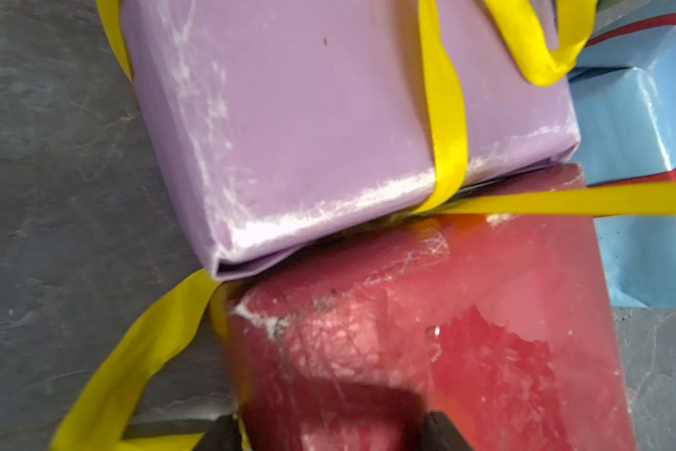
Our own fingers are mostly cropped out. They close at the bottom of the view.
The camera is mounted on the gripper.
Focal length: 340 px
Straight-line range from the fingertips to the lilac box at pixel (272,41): 9.5 cm.
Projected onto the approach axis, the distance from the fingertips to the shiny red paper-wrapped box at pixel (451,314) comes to 1.6 cm.
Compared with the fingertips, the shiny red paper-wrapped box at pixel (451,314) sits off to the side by 3.7 cm right.
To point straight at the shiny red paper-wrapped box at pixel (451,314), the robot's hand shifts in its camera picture up.
